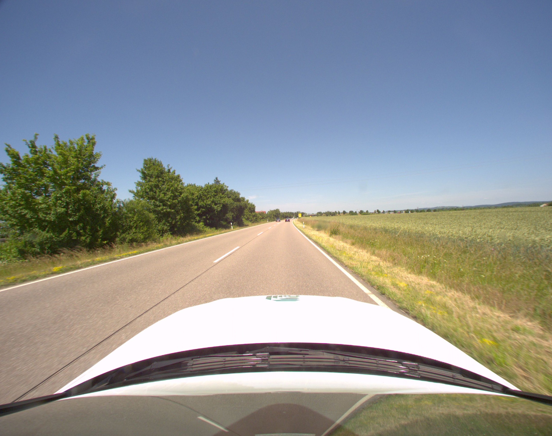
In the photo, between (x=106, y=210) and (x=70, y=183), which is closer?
(x=70, y=183)

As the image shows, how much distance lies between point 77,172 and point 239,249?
10.6 meters

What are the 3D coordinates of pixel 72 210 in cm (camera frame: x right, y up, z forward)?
(-1060, 32, 1053)

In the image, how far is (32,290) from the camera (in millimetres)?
4692

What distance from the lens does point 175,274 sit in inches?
229

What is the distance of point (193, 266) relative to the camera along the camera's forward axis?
22.2ft

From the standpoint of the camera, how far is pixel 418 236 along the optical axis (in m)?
11.7

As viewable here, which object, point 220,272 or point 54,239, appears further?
point 54,239

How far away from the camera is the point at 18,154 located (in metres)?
9.94

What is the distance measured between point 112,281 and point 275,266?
170 inches

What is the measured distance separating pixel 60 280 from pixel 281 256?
6.54m

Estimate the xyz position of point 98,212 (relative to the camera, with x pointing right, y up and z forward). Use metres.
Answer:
(-10.32, 0.22, 11.75)

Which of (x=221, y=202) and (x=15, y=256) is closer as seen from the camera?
(x=15, y=256)

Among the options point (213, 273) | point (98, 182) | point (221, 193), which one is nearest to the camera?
point (213, 273)

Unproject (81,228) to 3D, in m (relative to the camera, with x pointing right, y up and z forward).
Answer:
(-10.58, -0.65, 11.04)

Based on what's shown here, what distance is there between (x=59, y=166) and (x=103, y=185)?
8.07 feet

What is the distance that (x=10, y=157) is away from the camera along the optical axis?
1012cm

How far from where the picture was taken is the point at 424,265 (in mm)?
6298

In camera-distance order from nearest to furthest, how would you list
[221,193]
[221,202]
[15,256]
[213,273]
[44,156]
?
[213,273] < [15,256] < [44,156] < [221,202] < [221,193]

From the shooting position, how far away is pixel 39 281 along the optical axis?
541cm

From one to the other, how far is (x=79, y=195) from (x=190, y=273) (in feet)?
33.1

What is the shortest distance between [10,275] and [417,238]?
17.1 m

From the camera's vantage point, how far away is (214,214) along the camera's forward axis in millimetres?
29564
